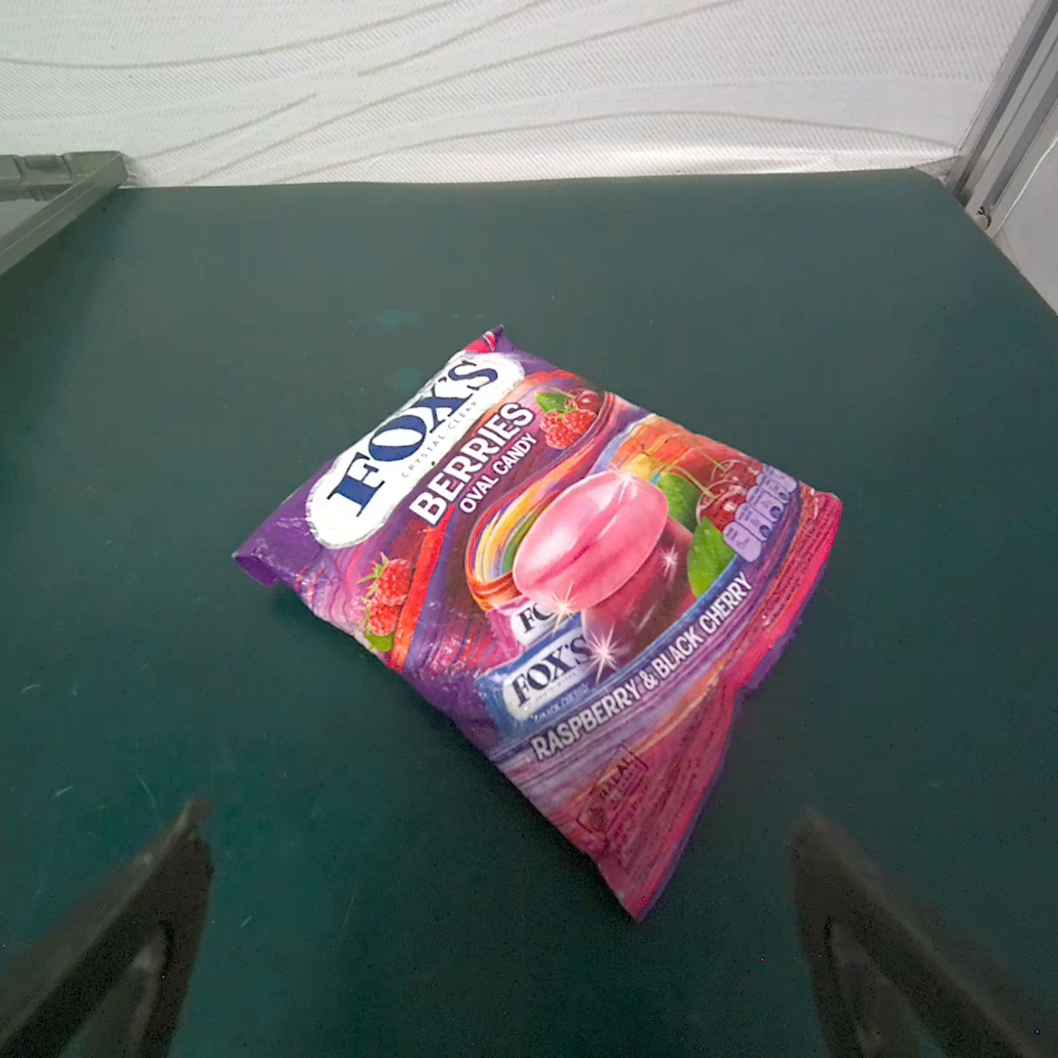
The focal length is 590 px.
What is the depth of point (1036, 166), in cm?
35.5
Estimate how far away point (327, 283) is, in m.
0.308
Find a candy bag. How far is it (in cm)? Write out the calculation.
Position in the image: (571, 563)
Edge pixels: (400, 408), (735, 708)
Span in the image = √((735 − 400)² + (708 − 408)²) = 450 px
Actual span ≈ 13.8 cm
Distance = focal length × actual span ÷ span in the image = 590 × 13.8 ÷ 450 = 18.1 cm
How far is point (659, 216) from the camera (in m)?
0.336
